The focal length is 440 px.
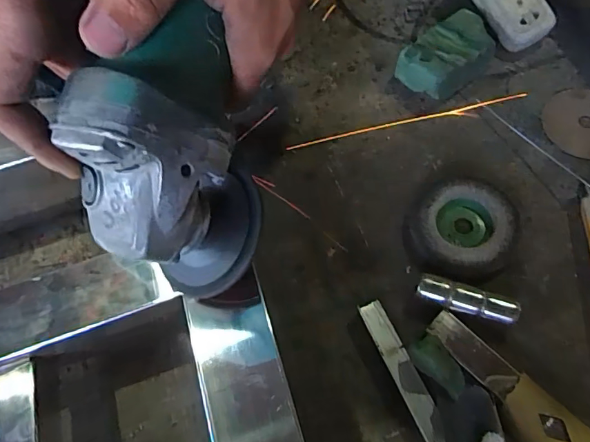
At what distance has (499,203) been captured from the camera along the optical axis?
1.164 ft

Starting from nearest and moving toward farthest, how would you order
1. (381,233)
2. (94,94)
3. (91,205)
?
(94,94)
(91,205)
(381,233)

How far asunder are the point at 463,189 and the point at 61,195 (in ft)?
1.186

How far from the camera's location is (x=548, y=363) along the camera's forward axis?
30.2 centimetres

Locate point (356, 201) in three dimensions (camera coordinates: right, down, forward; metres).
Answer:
(0.057, -0.017, 0.396)

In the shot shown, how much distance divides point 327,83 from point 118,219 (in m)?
0.290

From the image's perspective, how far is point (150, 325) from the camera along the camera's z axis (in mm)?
375

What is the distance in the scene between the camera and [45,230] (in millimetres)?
433

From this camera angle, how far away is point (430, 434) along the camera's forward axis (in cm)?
29.6

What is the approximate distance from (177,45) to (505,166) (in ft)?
0.973

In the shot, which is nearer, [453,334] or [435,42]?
[453,334]

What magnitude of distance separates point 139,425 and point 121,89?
9.69 inches

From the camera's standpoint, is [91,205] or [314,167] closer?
[91,205]

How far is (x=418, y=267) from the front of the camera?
1.151 ft

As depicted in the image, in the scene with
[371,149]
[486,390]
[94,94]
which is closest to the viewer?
[94,94]

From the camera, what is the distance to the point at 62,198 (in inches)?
17.55

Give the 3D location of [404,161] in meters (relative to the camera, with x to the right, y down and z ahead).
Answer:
(0.105, -0.057, 0.410)

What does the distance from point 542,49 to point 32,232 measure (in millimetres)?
523

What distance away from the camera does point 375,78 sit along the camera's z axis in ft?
1.514

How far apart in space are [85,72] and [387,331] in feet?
0.825

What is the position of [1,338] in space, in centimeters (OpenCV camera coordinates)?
(-18.1, 7.5, 31.5)

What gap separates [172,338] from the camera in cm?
37.0

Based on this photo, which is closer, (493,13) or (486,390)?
(486,390)
